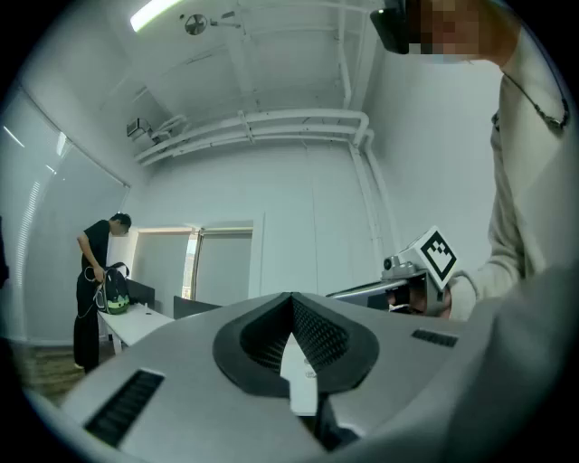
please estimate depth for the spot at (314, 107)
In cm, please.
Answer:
The depth is 144.8 centimeters.
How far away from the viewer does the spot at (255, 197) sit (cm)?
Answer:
Maybe 134.9 centimeters.
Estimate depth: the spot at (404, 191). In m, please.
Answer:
It's about 1.009 meters away.
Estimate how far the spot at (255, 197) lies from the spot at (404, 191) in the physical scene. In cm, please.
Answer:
About 144.0 centimeters apart.
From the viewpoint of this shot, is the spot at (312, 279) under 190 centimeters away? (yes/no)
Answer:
yes
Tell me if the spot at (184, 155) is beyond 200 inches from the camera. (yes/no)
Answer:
no
